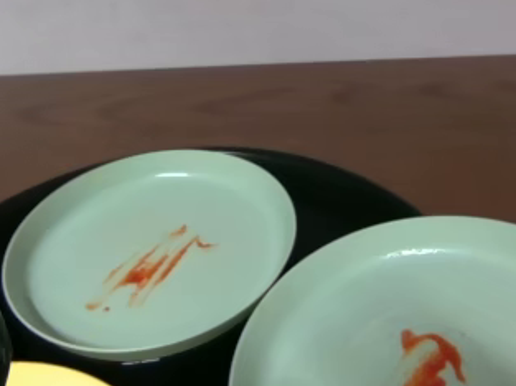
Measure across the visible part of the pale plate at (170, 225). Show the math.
Physical span ≈ 18.3 cm
Edges: (7, 299), (293, 211)
Apparent span = √((293 − 7)² + (299 − 211)²) = 299 px
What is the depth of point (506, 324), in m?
0.26
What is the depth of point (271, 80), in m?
0.61
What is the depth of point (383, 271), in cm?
30.3
